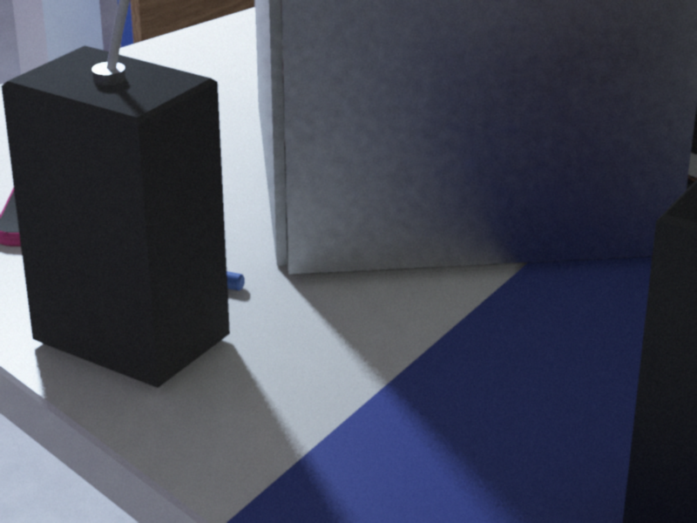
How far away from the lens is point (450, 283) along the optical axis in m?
0.745

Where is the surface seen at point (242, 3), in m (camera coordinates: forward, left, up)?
(1.676, 0.118, 0.288)

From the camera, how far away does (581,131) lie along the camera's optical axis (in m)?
0.722

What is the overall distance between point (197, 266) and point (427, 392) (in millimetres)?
116

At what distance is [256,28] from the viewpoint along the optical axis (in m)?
0.890

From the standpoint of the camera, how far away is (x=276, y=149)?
0.727 m

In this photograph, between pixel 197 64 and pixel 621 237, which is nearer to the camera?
pixel 621 237

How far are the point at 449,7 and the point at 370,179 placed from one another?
9.3 centimetres

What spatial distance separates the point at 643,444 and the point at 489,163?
9.33 inches

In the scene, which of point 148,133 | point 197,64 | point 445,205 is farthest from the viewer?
point 197,64

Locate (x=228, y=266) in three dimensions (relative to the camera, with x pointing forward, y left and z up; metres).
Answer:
(0.760, 0.061, -0.002)

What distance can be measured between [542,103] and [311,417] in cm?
19.2

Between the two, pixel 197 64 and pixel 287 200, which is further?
pixel 197 64

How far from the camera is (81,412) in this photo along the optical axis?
648 mm

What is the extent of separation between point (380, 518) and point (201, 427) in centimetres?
9.7

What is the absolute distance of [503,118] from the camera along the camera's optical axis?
715mm

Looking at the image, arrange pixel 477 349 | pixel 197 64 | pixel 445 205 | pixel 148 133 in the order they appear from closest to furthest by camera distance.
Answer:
1. pixel 148 133
2. pixel 477 349
3. pixel 445 205
4. pixel 197 64

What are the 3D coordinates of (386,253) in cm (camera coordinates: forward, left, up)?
(74.5, -1.9, 0.4)

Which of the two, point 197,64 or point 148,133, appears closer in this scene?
point 148,133

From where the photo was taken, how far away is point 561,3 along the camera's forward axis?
689 millimetres

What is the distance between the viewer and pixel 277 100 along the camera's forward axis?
715mm

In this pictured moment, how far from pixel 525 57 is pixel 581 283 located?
0.119 metres

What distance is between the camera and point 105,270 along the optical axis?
646 millimetres
